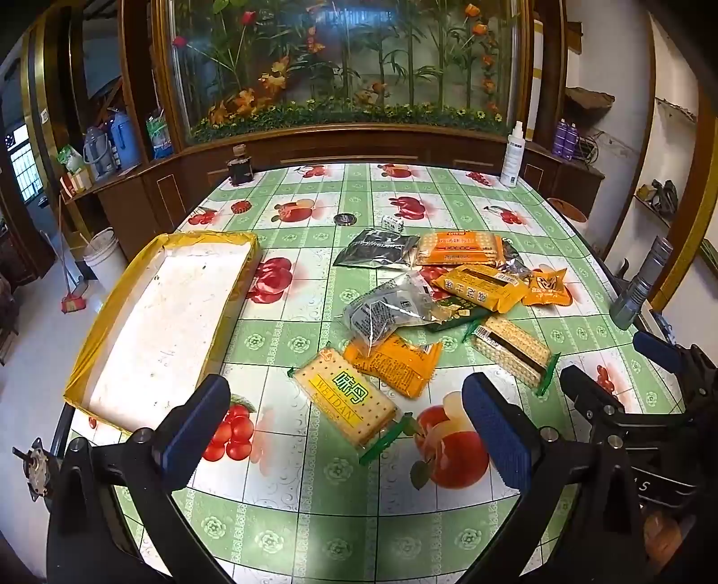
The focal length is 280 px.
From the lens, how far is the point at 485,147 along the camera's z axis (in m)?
1.119

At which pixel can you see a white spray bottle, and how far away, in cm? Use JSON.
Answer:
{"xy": [514, 155], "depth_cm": 50.6}

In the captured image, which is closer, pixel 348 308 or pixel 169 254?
pixel 348 308

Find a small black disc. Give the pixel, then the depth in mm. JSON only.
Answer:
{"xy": [344, 219], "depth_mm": 439}

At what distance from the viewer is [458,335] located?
27.3 centimetres

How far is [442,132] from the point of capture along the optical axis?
42.91 inches

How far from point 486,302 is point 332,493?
0.231 metres

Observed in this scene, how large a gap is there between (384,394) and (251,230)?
34.6 cm

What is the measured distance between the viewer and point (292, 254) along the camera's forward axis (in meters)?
0.382

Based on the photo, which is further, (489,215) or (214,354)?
(489,215)

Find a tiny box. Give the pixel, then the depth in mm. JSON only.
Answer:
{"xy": [393, 223], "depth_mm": 403}

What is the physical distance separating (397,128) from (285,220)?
3.167 ft

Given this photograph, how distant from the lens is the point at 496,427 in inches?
2.93

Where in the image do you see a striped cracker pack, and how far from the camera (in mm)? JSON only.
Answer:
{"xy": [512, 351], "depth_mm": 233}

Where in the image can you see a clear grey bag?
(391, 310)

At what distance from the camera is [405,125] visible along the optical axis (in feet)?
3.620

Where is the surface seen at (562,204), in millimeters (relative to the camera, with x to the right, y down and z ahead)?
(1087, -452, 1019)

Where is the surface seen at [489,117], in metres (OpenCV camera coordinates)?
(0.729, -0.892, 1.047)

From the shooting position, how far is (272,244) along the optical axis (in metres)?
0.403

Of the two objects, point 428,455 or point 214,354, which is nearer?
point 428,455

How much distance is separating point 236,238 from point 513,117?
148.0cm

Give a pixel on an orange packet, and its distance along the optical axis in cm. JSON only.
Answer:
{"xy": [395, 364], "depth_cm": 23.0}

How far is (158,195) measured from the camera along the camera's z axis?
1.171 metres
